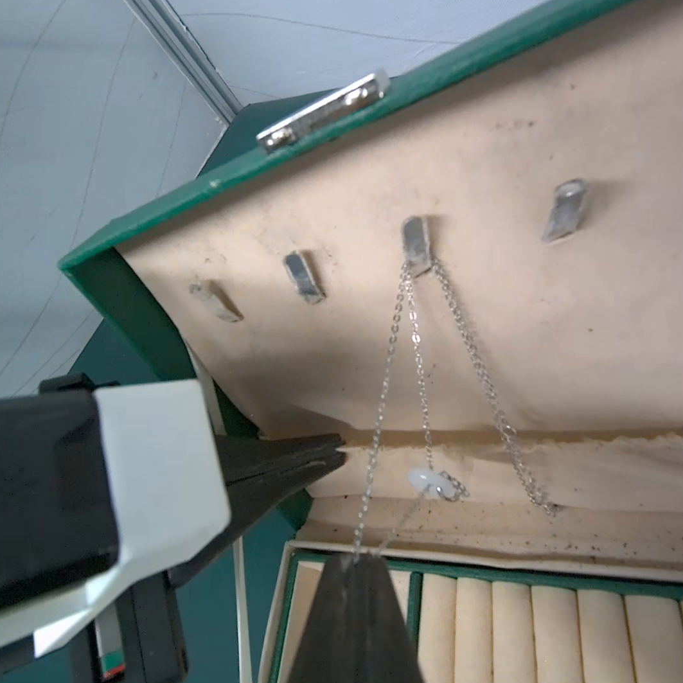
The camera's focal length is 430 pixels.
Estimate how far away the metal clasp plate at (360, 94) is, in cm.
9.6
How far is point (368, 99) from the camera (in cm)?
9.4
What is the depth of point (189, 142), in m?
0.667
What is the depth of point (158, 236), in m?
0.152
